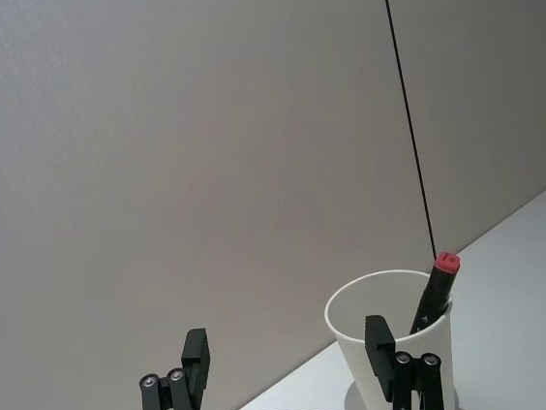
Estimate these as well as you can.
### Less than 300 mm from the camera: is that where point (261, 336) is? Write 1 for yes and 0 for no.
0

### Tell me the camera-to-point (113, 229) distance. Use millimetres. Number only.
300

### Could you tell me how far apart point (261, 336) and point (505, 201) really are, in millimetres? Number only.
441

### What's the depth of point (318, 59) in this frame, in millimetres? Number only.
384

